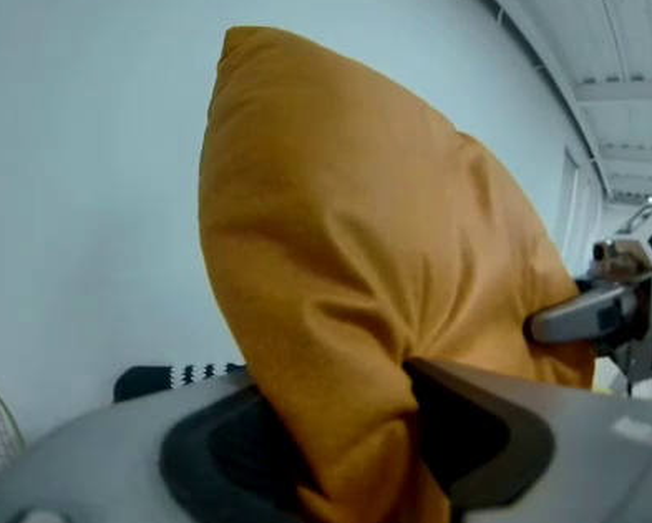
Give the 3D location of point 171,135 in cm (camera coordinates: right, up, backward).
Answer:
(-47.4, 37.2, -64.6)

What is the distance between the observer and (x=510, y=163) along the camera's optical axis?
1.434 metres

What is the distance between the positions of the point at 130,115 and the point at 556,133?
128.67 inches

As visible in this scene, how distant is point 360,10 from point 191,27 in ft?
2.251

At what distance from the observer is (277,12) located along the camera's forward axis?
0.648 metres

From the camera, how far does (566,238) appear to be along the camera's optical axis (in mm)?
2528

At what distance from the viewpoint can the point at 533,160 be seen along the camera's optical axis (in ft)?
5.240

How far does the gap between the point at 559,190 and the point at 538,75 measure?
4.163 ft

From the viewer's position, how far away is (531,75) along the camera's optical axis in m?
1.381

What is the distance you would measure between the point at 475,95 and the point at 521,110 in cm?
68.3

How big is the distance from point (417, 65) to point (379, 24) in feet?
0.874

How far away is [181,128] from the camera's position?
0.652 m

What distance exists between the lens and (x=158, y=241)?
2.334 feet

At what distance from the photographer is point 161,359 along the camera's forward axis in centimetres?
80.1

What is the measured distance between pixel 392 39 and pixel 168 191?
3.642 ft

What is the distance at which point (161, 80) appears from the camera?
58.1 cm

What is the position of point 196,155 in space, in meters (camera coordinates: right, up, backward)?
(-0.404, 0.321, -0.693)

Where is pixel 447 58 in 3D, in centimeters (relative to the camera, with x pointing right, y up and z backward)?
(63.0, 106.9, -99.5)
